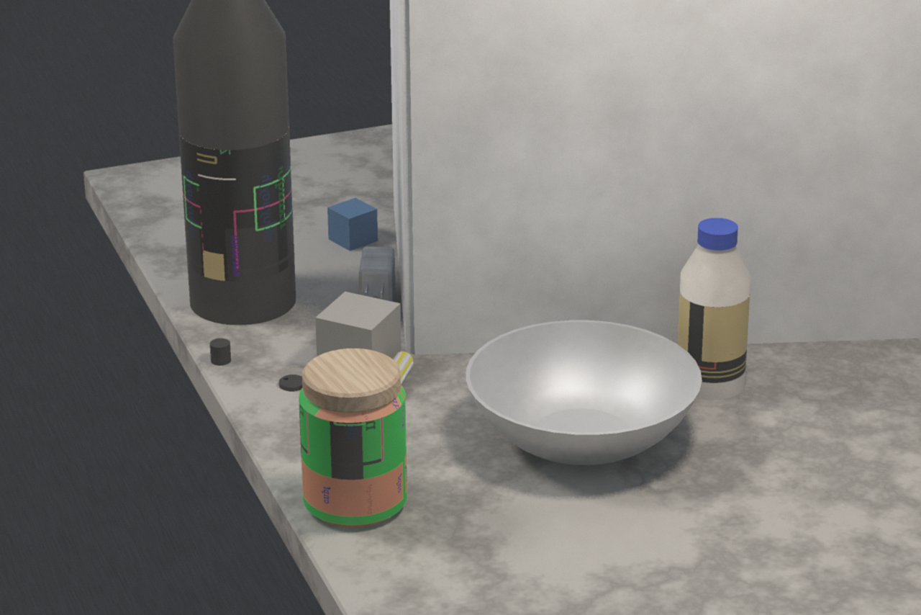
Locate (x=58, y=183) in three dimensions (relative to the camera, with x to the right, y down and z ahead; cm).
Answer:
(-62.4, -19.2, 372.5)

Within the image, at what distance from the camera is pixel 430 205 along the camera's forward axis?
6.045 ft

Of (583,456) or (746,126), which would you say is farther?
(746,126)

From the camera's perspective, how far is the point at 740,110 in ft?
5.976

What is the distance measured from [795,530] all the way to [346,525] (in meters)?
0.313

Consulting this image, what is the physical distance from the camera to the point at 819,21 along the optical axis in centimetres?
179.2

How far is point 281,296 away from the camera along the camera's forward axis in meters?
1.954

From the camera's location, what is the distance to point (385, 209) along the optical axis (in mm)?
2142

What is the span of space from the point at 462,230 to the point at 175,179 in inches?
17.35

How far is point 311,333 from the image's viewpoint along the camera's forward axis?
1.935 metres

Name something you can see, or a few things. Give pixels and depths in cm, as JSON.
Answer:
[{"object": "cap", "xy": [220, 351], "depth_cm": 188.1}, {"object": "jar", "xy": [352, 438], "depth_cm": 163.7}]

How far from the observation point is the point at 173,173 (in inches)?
87.17

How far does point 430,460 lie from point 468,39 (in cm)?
31.3

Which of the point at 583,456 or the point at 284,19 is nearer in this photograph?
the point at 583,456

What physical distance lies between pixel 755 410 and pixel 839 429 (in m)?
0.066

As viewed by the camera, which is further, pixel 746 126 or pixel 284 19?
pixel 284 19

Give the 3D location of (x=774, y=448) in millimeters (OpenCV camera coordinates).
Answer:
(232, 104, 1771)

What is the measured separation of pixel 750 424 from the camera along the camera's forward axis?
5.911 feet
